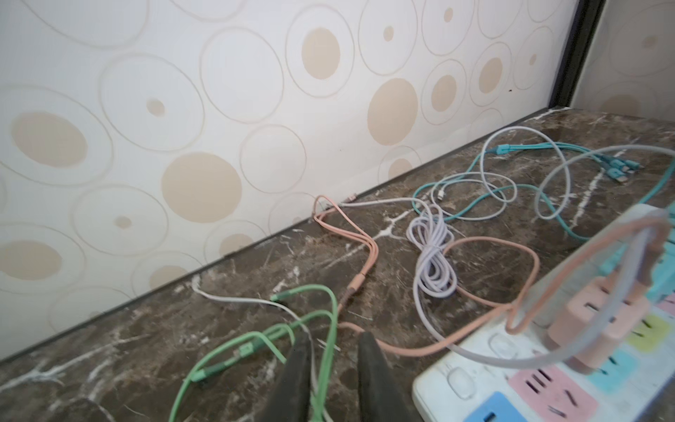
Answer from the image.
From this vantage point, how far off is point (76,108)? [mm]
Answer:
261 millimetres.
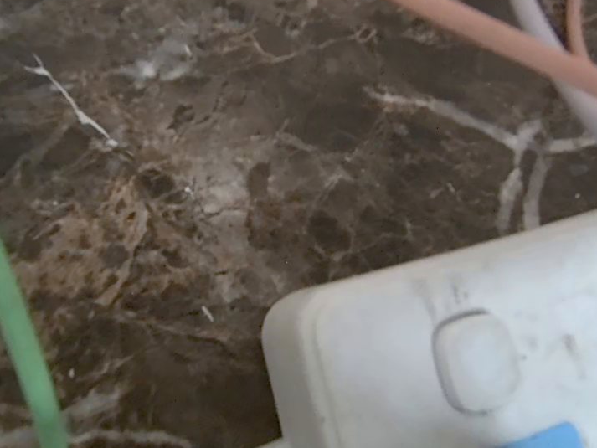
From this vantage point, how far off is point (419,89)? [mm]
Answer:
149 millimetres.
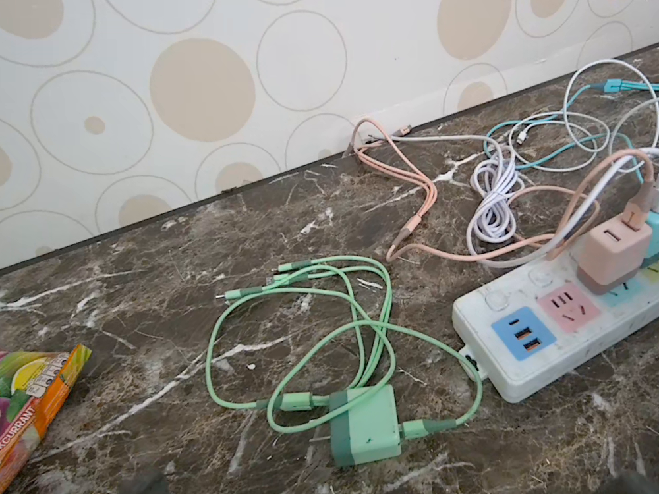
From this vantage point, how far off is point (146,425)? [mm]
Answer:
355 millimetres.
